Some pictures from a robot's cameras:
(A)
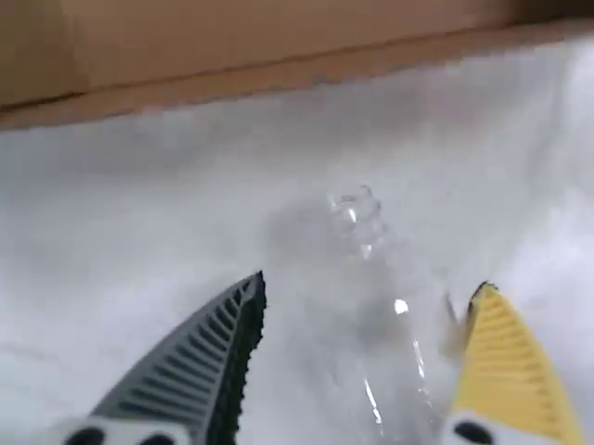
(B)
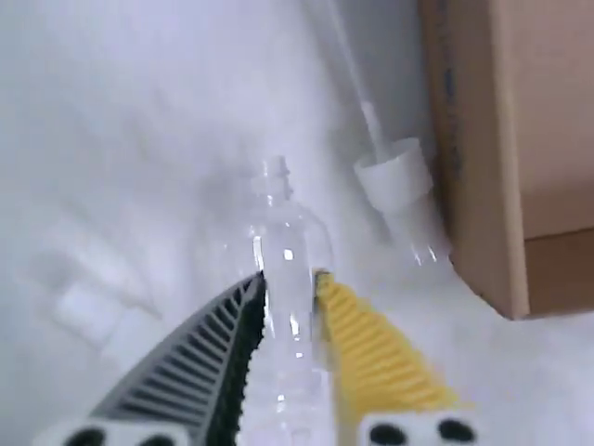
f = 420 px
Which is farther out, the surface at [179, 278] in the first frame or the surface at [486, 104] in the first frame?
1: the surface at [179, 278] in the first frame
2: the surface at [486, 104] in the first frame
1
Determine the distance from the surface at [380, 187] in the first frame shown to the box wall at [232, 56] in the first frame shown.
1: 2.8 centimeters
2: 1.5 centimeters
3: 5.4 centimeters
3
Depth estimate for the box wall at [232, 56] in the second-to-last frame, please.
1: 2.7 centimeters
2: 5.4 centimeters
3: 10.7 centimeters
3
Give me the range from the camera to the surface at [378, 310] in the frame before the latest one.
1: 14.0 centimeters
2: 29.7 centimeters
1
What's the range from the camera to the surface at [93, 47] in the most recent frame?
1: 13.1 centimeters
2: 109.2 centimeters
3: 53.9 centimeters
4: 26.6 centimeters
1
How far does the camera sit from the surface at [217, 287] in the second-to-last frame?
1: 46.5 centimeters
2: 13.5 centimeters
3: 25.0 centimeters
2
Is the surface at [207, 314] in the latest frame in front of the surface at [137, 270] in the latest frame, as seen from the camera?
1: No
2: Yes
2
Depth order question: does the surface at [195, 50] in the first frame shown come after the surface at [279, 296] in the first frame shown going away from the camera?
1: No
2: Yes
1
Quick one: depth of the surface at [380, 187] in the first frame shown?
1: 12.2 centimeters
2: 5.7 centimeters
1
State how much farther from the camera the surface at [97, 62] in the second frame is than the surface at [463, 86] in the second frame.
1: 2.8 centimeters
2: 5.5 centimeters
1
